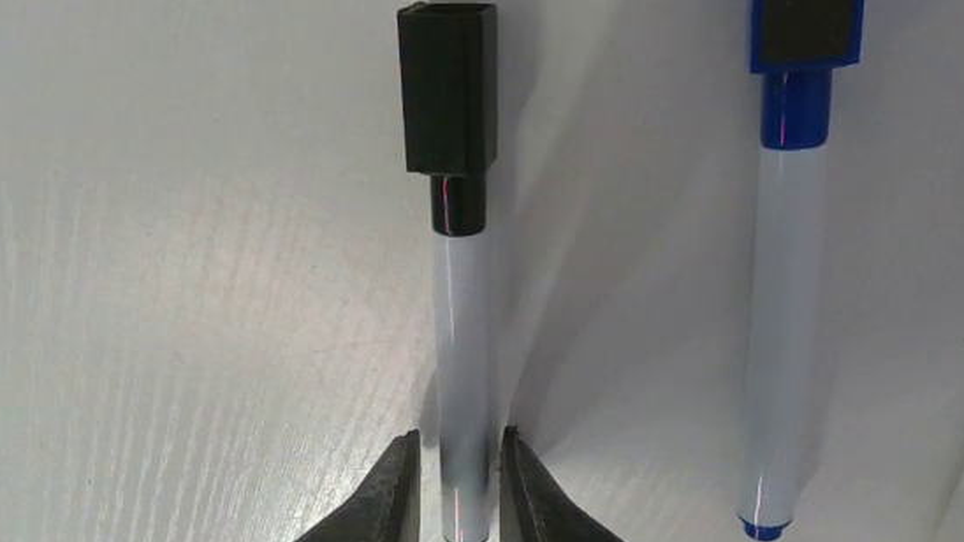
**how far left-right is the blue-capped pen at (787, 64) relative to the hand
No need to be exact.**
42 mm right

**How far in the gripper's pointing direction does the blue-capped pen at (787, 64) lie beyond the fingertips? No need to be exact.**
9 mm

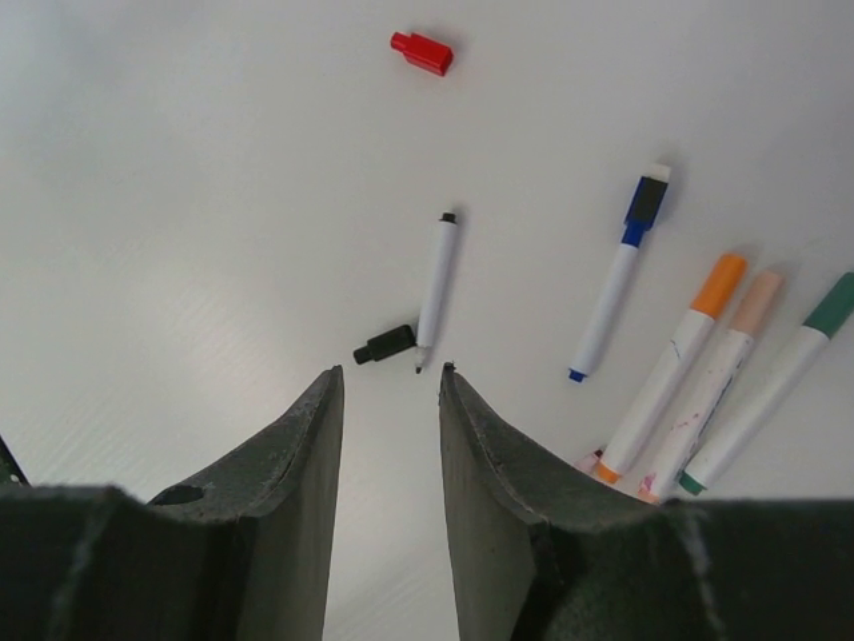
**how far left-right is the pen at (850, 290) relative to the hand
No need to be exact.**
202 mm right

**How far in the gripper's pointing direction does the pen at (850, 290) lie beyond the fingertips? No need to be exact.**
87 mm

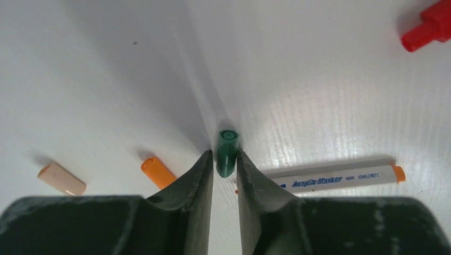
**how far left-right is the green pen cap at (227, 135) relative to the hand
No need to be exact.**
2 mm right

**How far in the gripper's pointing direction does the red cap at (433, 30) lie beyond the fingertips? No need to be exact.**
8 mm

